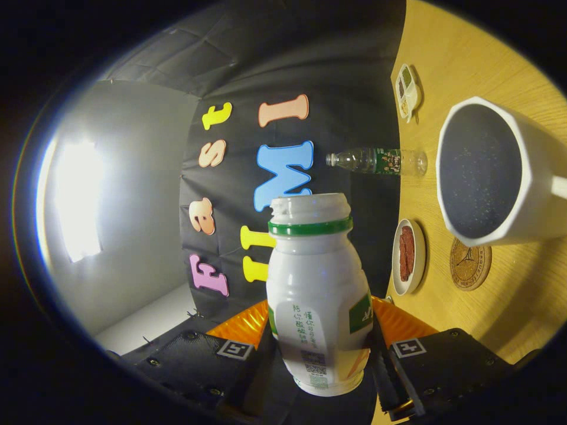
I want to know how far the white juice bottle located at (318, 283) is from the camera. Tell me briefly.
The white juice bottle located at (318, 283) is at a depth of 0.074 metres.

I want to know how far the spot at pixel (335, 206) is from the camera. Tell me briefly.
The spot at pixel (335, 206) is at a depth of 0.080 metres.

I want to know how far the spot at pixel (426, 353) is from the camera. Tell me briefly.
The spot at pixel (426, 353) is at a depth of 0.039 metres.

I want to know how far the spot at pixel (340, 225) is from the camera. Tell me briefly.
The spot at pixel (340, 225) is at a depth of 0.079 metres.

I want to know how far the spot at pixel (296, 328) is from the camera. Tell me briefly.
The spot at pixel (296, 328) is at a depth of 0.076 metres.

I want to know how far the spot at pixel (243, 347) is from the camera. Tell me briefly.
The spot at pixel (243, 347) is at a depth of 0.063 metres.

